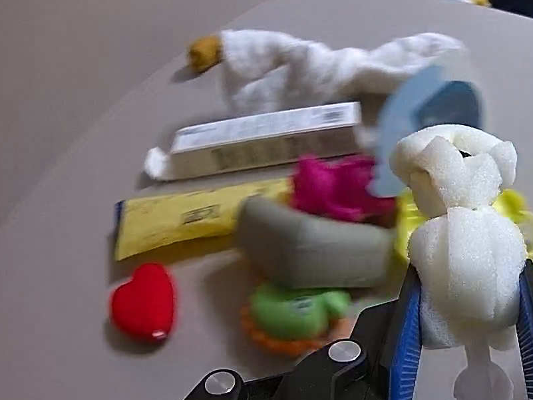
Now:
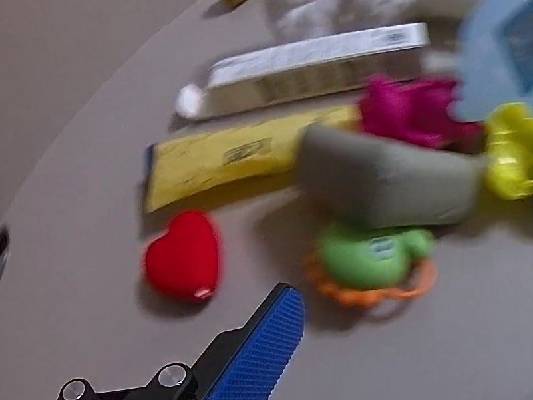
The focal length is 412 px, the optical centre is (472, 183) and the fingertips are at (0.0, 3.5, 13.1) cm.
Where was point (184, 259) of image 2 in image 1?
[145, 304]
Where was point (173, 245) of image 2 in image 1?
[135, 292]
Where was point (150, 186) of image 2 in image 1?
[118, 238]
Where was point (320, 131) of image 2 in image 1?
[257, 203]
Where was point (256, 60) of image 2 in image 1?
[213, 130]
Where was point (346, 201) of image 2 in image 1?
[274, 266]
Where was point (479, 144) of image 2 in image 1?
[393, 218]
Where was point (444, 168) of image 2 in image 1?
[357, 240]
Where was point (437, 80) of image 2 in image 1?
[360, 160]
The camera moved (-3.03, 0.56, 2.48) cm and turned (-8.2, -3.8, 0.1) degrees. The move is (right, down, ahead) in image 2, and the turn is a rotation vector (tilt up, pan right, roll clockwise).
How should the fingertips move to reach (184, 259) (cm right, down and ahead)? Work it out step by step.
Same point in image 1: (145, 304)
Lens distortion: too large to triangulate
Estimated depth ≈ 15.6 cm
Right of the camera ≈ -13.5 cm
Down from the camera ≈ 3.6 cm
From the fingertips = (right, down, depth) − fingertips = (-13.5, 3.6, 15.6) − (0.0, 3.5, 13.1) = (-13.5, 0.1, 2.5) cm
Would the fingertips close on that exact spot? no
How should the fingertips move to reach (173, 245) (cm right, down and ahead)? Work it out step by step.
Same point in image 1: (135, 292)
Lens distortion: too large to triangulate
Estimated depth ≈ 15.9 cm
Right of the camera ≈ -14.5 cm
Down from the camera ≈ 3.0 cm
From the fingertips = (right, down, depth) − fingertips = (-14.5, 3.0, 15.9) − (0.0, 3.5, 13.1) = (-14.5, -0.5, 2.8) cm
Would the fingertips close on that exact spot? no
